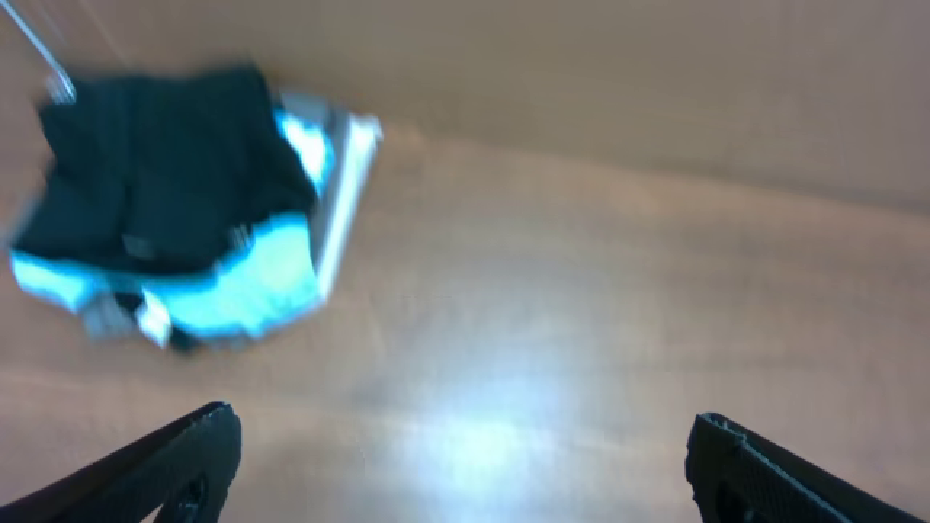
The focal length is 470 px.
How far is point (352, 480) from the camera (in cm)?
45.5
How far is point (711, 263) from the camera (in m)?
0.624
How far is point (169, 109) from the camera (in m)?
0.413
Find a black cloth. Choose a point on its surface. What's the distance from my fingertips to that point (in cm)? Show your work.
Where the fingertips would meet: at (462, 430), depth ≈ 9.5 cm
Black cloth: at (176, 172), depth ≈ 39.8 cm
Forward = object depth − fingertip depth = 39.8 − 9.5 = 30.3 cm
Right of the fingertips ≈ -24.6 cm
Down from the fingertips ≈ -11.1 cm
Distance = √(forward² + right² + down²) = √(30.3² + (-24.6)² + (-11.1)²) = 40.6 cm
